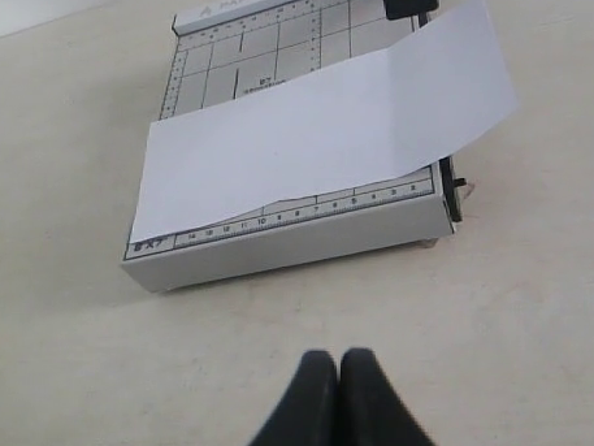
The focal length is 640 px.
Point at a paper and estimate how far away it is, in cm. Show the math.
Location: (368, 120)
Endpoints: (138, 204), (504, 61)
Span in pixels = √((504 − 138)² + (204 − 61)²) = 393 px
Real span ≈ 21.4 cm
Depth = focal length × real span ÷ span in pixels = 640 × 21.4 ÷ 393 = 34.8 cm
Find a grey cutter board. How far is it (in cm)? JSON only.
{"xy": [245, 43], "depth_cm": 43.8}
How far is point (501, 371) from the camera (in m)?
0.281
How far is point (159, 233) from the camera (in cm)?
34.9
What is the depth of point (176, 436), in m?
0.315
